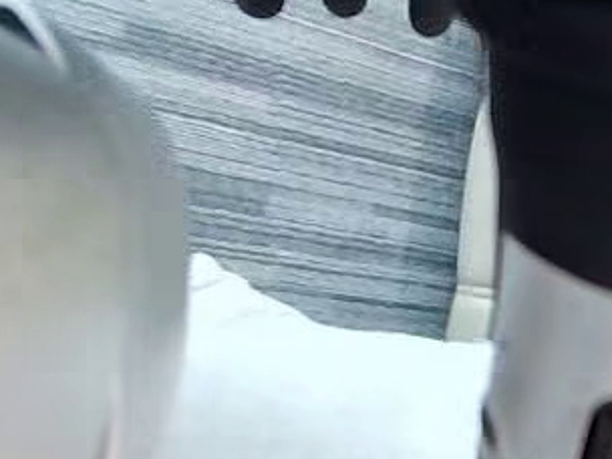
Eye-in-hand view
Point (x=208, y=425) appears at a camera distance of 42.2 centimeters.
Point (x=349, y=204) appears at a camera distance of 58.8 centimeters.
Point (x=154, y=296) appears at a camera distance of 14.9 centimeters.
Point (x=381, y=439) appears at a camera distance of 33.3 centimeters.
Point (x=55, y=214) appears at a camera distance of 11.2 centimeters.
Point (x=425, y=349) appears at a camera distance of 38.9 centimeters.
The range from the camera to point (x=391, y=379) is 36.1 centimeters.
